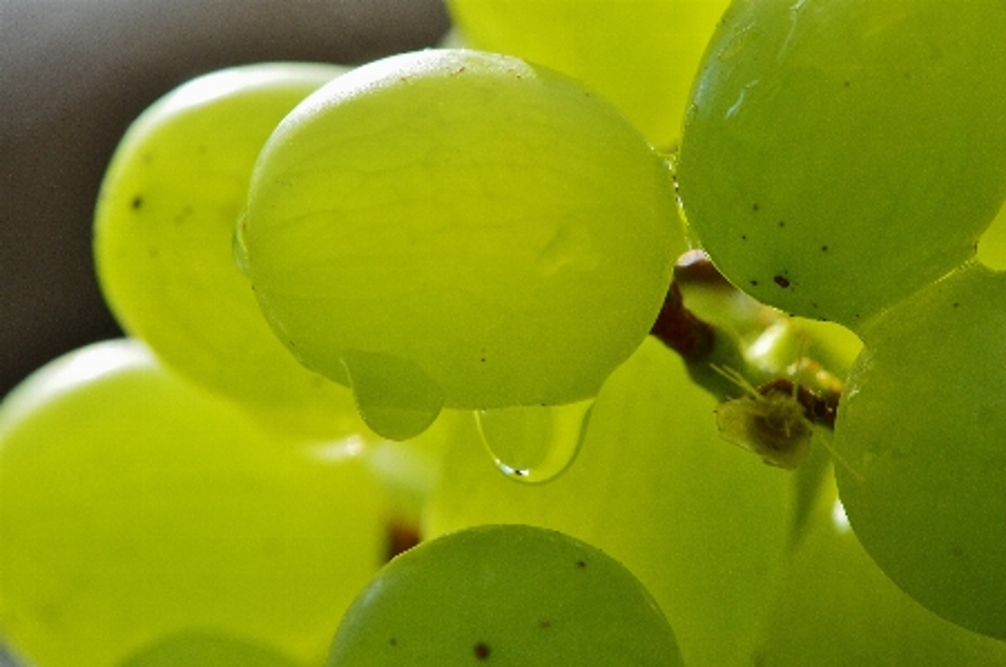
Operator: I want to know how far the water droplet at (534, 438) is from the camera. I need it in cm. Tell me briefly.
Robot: In this image, the depth of the water droplet at (534, 438) is roughly 8.1 cm.
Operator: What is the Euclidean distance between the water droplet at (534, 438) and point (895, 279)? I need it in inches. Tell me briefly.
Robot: The 3D distance between the water droplet at (534, 438) and point (895, 279) comes to 0.7 in.
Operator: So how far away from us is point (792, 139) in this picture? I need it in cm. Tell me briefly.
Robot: In this image, the depth of point (792, 139) is roughly 7.0 cm.
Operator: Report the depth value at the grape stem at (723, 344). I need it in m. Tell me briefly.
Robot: The grape stem at (723, 344) lies at roughly 0.086 m from the camera.
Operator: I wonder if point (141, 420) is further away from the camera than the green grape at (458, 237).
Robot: yes
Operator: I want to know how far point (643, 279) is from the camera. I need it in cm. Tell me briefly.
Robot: Point (643, 279) appears at a camera distance of 7.5 cm.
